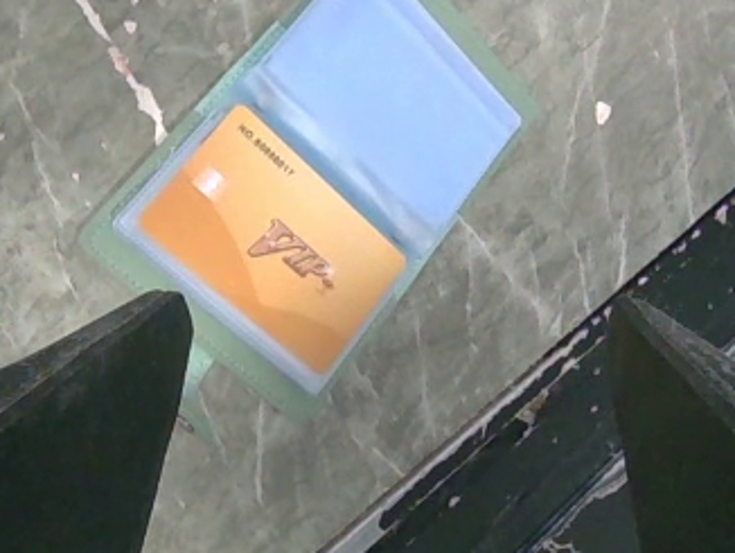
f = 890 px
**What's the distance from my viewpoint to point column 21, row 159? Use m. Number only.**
0.28

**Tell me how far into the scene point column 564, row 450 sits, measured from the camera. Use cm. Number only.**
38

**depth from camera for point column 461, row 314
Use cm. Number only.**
36

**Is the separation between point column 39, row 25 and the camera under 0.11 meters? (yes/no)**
no

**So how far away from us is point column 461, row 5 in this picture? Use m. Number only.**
0.34

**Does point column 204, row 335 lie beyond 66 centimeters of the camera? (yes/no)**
no

